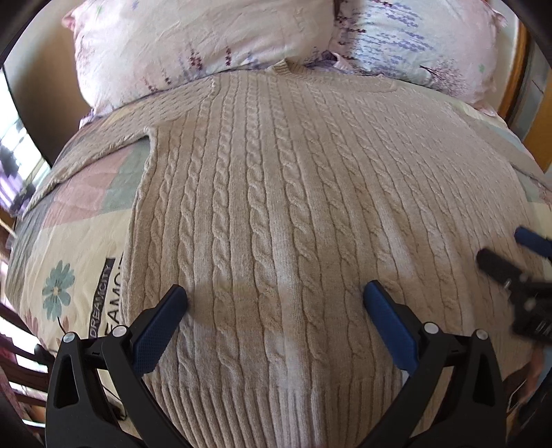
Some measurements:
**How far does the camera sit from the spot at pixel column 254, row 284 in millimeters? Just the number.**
112

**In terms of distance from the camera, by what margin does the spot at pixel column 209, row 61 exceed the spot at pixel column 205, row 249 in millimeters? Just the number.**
159

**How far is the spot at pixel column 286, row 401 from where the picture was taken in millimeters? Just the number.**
77

